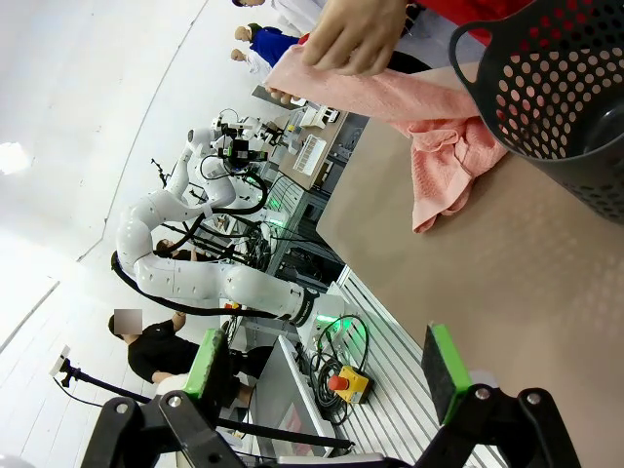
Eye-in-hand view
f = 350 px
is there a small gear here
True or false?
false
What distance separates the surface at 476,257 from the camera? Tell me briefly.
Somewhere near 20.9 inches.
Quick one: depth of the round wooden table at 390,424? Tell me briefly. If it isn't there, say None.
None
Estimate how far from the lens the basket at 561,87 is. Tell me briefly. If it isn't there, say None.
It's roughly 13.6 inches from the lens.
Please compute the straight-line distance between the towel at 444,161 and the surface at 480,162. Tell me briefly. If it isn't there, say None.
Around 3.5 inches, point to point.
